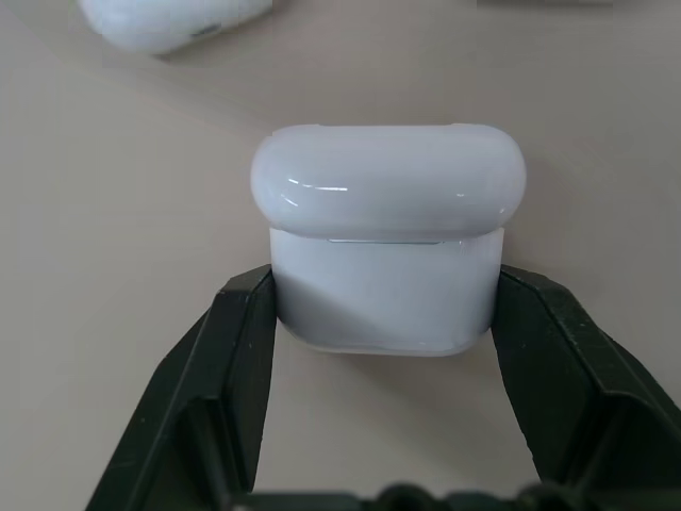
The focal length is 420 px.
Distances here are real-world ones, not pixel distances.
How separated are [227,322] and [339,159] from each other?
3.4cm

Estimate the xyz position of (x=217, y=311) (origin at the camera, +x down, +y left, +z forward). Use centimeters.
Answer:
(1.0, 2.2, 7.4)

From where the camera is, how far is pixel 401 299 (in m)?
0.084

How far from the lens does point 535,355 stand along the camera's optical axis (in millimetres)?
72

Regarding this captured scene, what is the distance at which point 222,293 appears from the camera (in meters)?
0.079

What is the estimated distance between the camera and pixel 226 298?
0.078m

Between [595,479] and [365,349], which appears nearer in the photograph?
[595,479]

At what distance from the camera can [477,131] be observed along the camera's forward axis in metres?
0.075

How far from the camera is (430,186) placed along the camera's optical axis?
2.79 inches

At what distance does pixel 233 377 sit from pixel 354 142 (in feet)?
0.146

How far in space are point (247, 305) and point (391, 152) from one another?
0.122 feet

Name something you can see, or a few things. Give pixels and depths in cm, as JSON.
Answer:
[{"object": "white case", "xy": [389, 257], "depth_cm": 8.1}]

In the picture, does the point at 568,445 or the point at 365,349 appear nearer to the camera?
the point at 568,445

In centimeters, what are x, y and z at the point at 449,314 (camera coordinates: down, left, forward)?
(1.1, -2.2, 8.3)

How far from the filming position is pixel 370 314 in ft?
0.281

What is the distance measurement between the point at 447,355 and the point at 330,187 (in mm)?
43

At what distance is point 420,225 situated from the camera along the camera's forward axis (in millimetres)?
73

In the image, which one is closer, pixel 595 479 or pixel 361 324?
pixel 595 479
